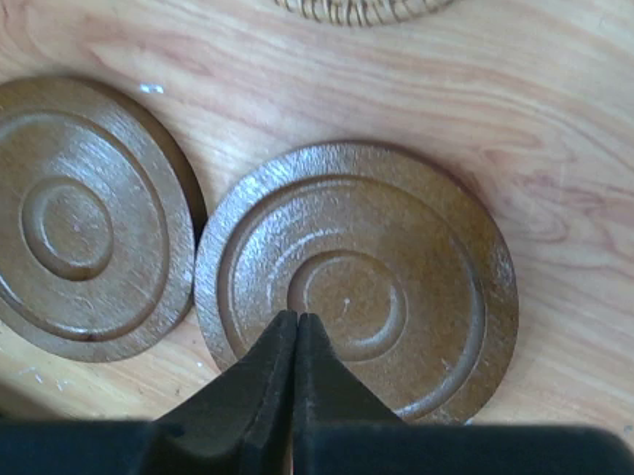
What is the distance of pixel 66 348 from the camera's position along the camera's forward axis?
8.91 inches

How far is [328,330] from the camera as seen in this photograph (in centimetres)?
20.1

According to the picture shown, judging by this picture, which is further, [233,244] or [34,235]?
[34,235]

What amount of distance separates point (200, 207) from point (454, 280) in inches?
3.56

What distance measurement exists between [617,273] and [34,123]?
201 millimetres

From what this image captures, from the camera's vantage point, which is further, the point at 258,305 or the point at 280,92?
the point at 258,305

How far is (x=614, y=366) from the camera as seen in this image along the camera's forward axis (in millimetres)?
179

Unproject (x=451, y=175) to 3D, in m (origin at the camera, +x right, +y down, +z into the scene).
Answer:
(0.041, -0.019, 0.174)

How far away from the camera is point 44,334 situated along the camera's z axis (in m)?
0.23

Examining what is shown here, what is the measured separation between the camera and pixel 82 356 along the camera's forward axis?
0.738ft

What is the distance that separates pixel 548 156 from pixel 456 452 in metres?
0.15

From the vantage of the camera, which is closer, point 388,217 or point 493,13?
point 493,13

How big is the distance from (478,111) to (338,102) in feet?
0.14

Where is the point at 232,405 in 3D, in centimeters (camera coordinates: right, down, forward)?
(-1.3, 2.5, 8.5)

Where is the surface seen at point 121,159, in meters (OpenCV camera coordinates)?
(-0.067, -0.027, 0.197)

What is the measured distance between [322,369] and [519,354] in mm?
109

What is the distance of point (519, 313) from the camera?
0.18 m

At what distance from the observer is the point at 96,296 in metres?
0.22

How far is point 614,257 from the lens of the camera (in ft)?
0.56

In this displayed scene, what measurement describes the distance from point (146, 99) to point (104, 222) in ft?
0.16

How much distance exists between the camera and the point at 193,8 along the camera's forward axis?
0.18 m

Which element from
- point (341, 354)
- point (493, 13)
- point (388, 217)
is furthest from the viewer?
point (341, 354)

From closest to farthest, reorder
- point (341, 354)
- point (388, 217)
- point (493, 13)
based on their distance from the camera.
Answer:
point (493, 13)
point (388, 217)
point (341, 354)
